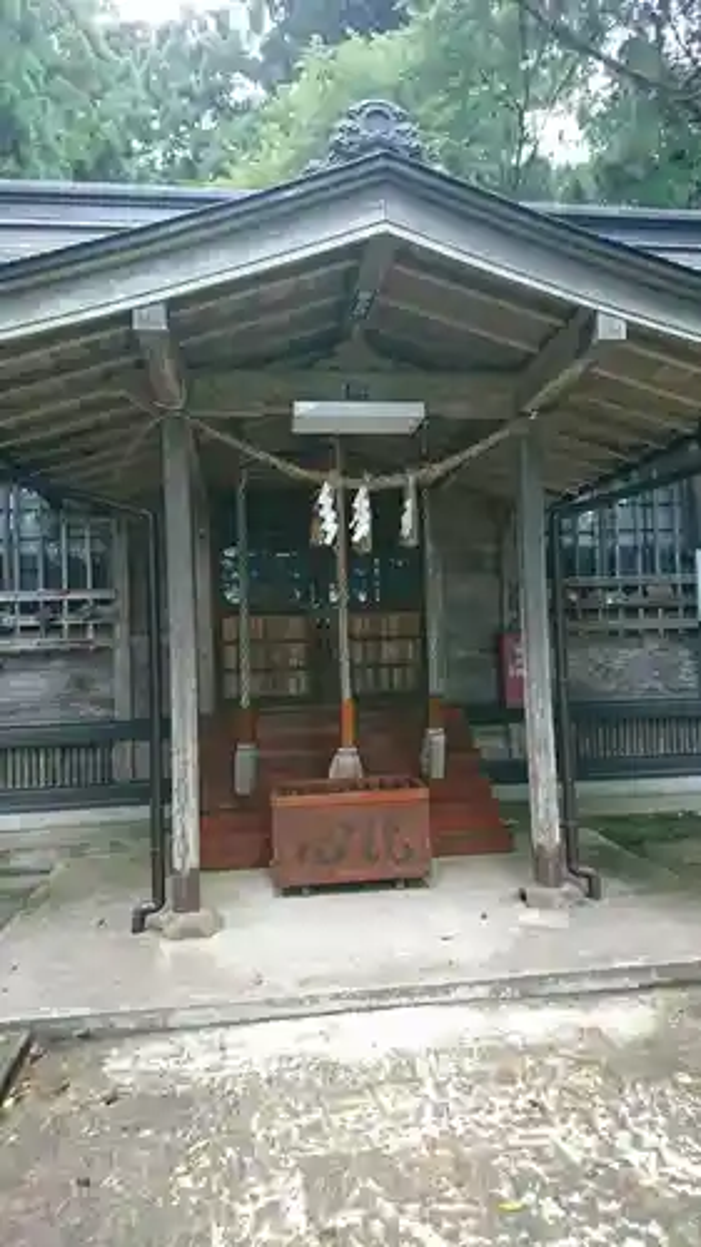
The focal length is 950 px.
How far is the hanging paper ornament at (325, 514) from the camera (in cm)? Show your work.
Edges: (325, 481), (325, 547)
Actual size ~ 32.0 cm
Size in pixels = 547 - 481 = 66 px
Depth = focal length * actual size / size in pixels = 950 * 32.0 / 66 = 460.6 cm
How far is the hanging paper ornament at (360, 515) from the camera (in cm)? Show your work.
Edges: (362, 484), (362, 553)
Actual size ~ 33.4 cm
Size in pixels = 553 - 484 = 69 px
Depth = focal length * actual size / size in pixels = 950 * 33.4 / 69 = 459.9 cm
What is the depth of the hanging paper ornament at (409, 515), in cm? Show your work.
Edges: (409, 472), (409, 548)
Actual size ~ 36.7 cm
Size in pixels = 548 - 472 = 76 px
Depth = focal length * actual size / size in pixels = 950 * 36.7 / 76 = 458.8 cm
